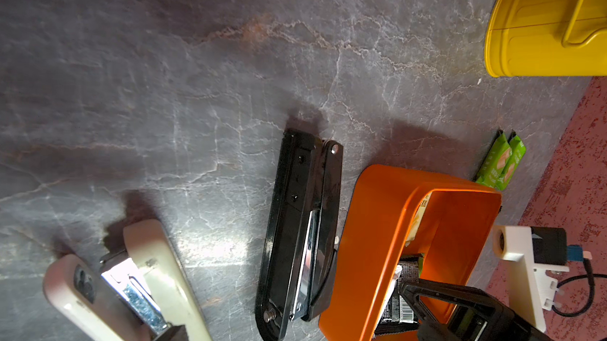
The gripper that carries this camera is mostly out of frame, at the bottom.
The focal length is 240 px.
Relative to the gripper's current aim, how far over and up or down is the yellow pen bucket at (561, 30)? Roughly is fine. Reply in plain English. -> Lining up the fingers on the yellow pen bucket means moving them 9 inches to the right and 4 inches up.
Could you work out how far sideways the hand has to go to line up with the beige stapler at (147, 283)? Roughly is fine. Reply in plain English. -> Measured sideways from the fingers, the position of the beige stapler at (147, 283) is 3 inches to the left.
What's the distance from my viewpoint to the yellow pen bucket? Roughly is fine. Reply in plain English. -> The distance between the lens and the yellow pen bucket is 8 inches.
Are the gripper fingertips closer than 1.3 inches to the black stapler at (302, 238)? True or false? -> False.
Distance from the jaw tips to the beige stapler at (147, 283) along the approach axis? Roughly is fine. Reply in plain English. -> The approach-axis offset between the TCP and the beige stapler at (147, 283) is 1 inch.
